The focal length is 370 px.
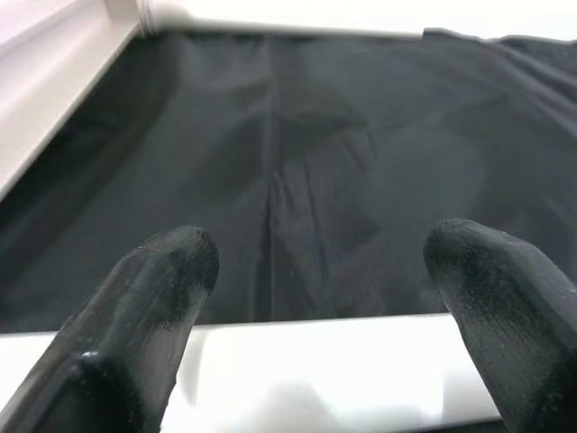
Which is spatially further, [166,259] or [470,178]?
[470,178]

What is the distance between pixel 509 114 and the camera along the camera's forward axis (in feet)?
0.92

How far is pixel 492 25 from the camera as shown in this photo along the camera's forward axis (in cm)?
51.2

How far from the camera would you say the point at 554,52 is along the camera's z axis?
0.45m

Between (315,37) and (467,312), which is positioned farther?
(315,37)

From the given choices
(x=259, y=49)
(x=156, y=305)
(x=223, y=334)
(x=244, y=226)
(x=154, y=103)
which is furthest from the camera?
(x=259, y=49)

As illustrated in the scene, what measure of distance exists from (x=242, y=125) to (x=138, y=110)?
0.08 m

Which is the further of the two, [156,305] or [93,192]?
[93,192]

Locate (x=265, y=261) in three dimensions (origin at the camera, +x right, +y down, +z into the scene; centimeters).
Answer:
(-1.1, 1.9, 15.2)

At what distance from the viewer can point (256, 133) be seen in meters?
0.24

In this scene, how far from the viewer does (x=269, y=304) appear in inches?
5.30

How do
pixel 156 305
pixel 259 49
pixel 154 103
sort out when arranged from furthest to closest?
pixel 259 49 > pixel 154 103 > pixel 156 305

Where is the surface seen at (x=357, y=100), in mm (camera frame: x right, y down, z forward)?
(53, -92, 293)

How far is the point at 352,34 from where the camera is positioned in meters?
0.47

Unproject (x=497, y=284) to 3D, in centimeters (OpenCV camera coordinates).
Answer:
(4.0, 1.3, 7.0)

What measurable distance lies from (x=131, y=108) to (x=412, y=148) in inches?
7.89

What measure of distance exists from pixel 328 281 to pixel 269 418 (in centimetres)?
5.8

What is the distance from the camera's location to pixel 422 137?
24.5 cm

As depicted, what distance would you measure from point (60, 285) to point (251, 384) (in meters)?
0.09

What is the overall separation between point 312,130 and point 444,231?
167 mm

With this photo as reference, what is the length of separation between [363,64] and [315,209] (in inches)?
10.12

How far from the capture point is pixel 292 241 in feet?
0.53

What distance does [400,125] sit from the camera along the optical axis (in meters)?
0.26
